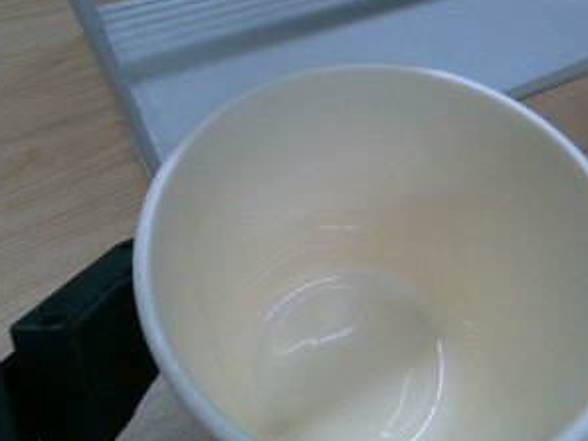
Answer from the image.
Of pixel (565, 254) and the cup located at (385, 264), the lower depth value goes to pixel (565, 254).
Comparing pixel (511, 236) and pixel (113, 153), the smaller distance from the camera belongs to pixel (511, 236).
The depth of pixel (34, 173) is 19.6 centimeters.
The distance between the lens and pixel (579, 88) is 22.4 centimeters.
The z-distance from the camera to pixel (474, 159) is 9.3 centimeters.
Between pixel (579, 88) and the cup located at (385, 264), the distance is 18.7 centimeters.
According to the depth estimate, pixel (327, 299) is 12.2 centimeters from the camera.
